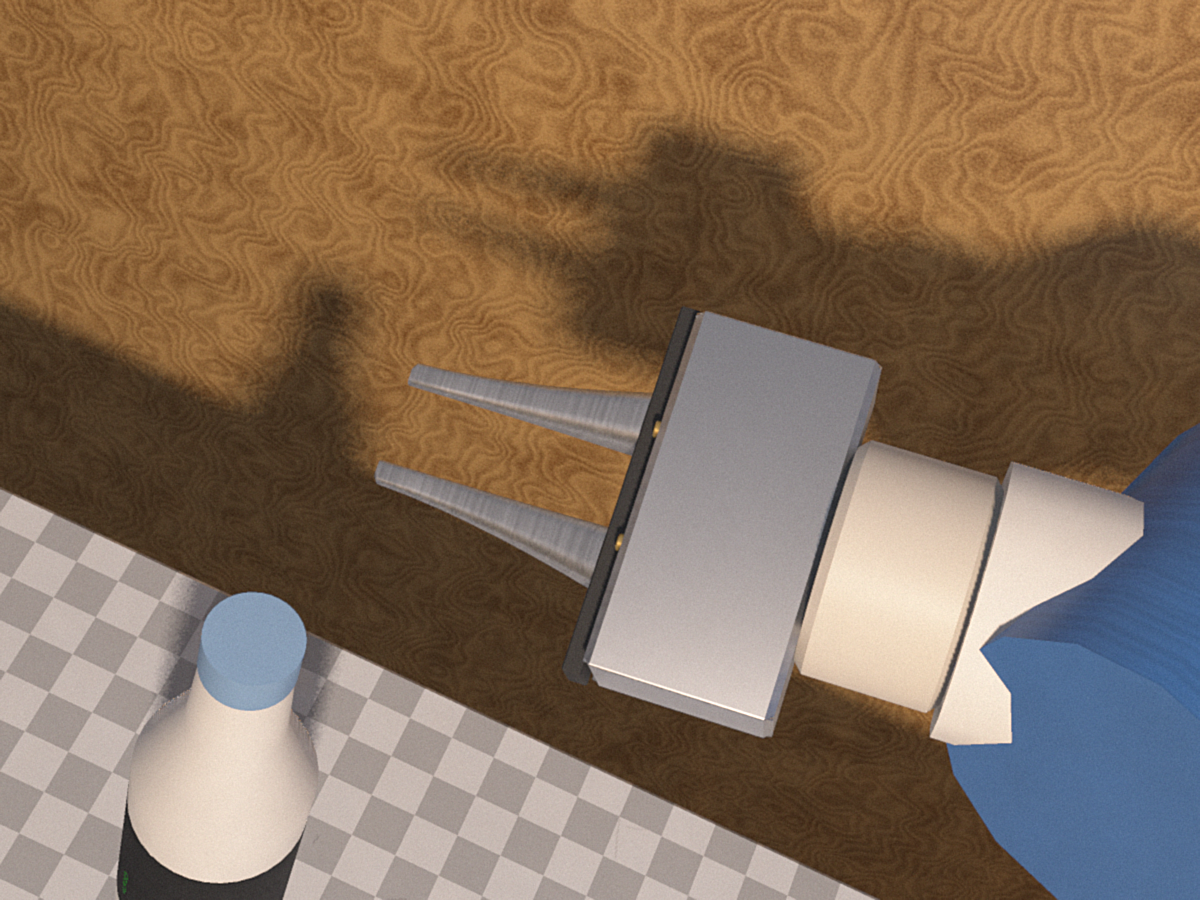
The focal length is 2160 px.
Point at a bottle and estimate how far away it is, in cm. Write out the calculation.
Location: (223, 767)
Opposite edges: (137, 739), (317, 763)
Span in the image = √((317 - 137)² + (763 - 739)²) = 182 px
Physical span ≈ 5.7 cm
Distance from the camera = focal length × physical span / span in the image = 2160 × 5.7 / 182 = 67.6 cm
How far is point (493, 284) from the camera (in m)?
1.01
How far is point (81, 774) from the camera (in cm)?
83.2
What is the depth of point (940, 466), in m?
0.60
